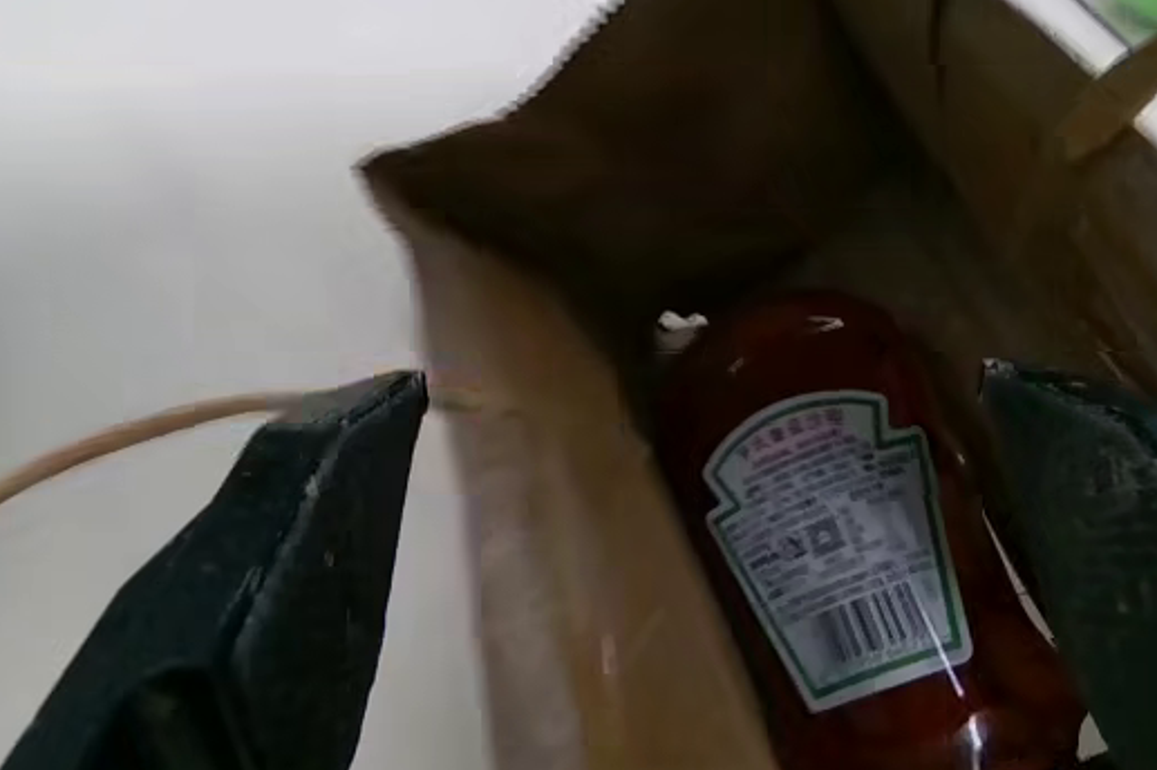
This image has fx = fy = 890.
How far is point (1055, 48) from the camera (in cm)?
11.9
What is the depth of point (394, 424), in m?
0.089
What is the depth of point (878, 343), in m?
0.184
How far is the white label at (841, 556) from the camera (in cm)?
16.3
